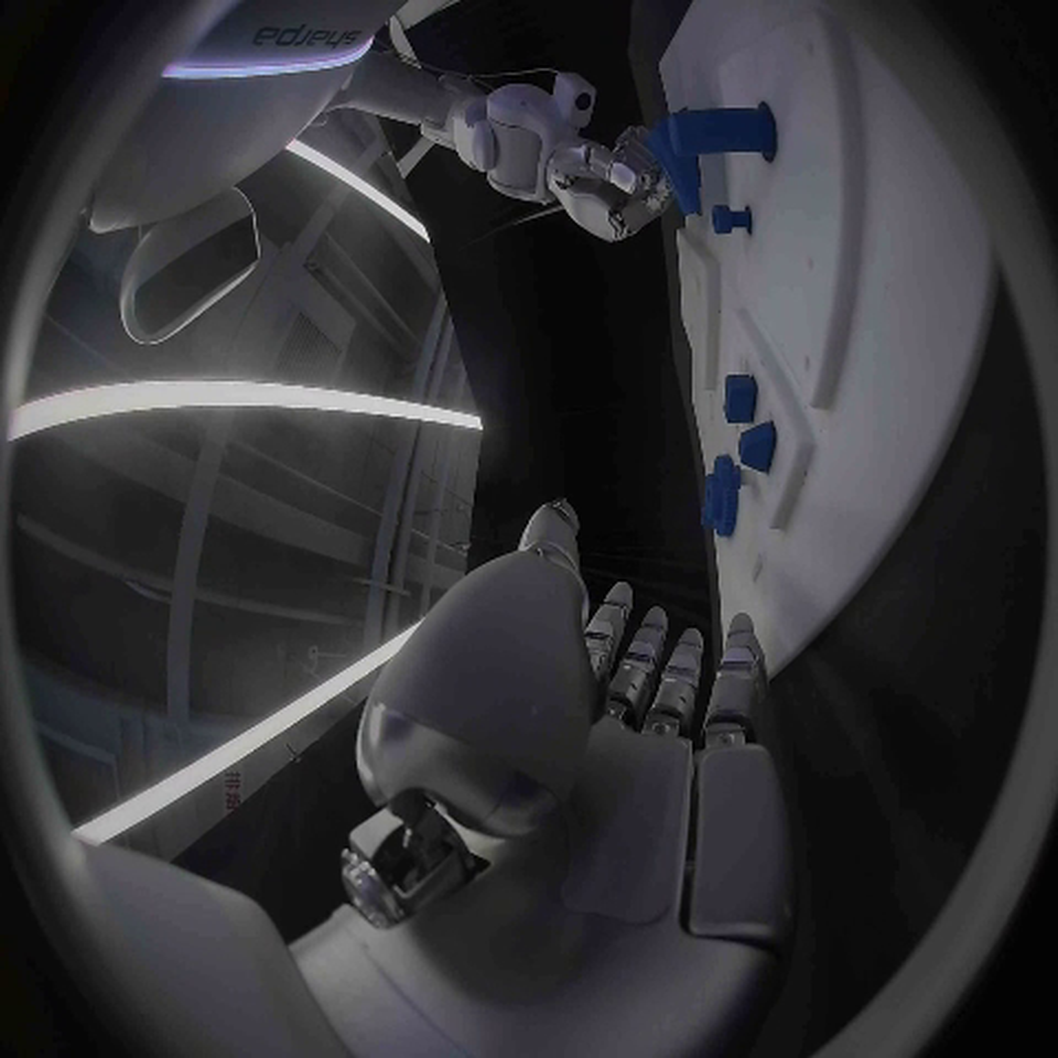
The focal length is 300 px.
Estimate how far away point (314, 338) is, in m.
2.034
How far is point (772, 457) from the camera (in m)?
0.116
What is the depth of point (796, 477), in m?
0.097
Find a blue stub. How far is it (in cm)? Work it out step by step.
Position in the image: (759, 441)
Opposite edges: (751, 466), (762, 424)
Apparent size = sqrt((762 - 751)^2 + (466 - 424)^2) = 43 px
Actual size ≈ 1.7 cm
Distance from the camera = focal length * actual size / apparent size = 300 * 1.7 / 43 = 11.9 cm
